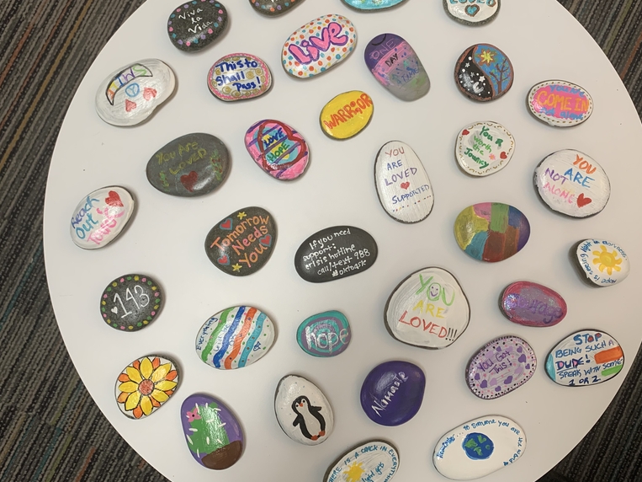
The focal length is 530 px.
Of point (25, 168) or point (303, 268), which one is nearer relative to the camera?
point (303, 268)

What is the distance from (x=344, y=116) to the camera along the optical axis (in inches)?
25.8

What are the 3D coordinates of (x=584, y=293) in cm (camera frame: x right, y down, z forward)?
(33, 7, 65)

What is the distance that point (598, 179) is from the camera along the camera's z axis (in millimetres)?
633

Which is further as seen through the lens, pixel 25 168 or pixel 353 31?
pixel 25 168

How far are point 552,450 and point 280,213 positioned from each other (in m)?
0.45

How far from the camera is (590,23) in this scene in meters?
1.09

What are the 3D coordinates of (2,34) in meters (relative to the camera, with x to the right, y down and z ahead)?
(-0.67, -0.43, 1.13)

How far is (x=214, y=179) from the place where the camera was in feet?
2.15

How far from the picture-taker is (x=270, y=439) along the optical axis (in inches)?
26.2

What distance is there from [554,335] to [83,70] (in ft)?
3.37

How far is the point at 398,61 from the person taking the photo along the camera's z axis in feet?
2.14

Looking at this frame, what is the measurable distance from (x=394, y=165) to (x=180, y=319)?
327mm

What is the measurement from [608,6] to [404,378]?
0.95m

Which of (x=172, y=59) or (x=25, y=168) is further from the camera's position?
(x=25, y=168)

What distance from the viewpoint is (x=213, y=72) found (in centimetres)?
66

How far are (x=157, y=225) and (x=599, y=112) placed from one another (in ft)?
1.89

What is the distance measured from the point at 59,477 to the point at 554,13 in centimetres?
118

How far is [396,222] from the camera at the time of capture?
2.15 ft

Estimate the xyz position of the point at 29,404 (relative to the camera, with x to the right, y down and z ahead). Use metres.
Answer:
(-0.58, 0.32, 1.08)

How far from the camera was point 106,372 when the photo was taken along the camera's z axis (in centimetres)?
68
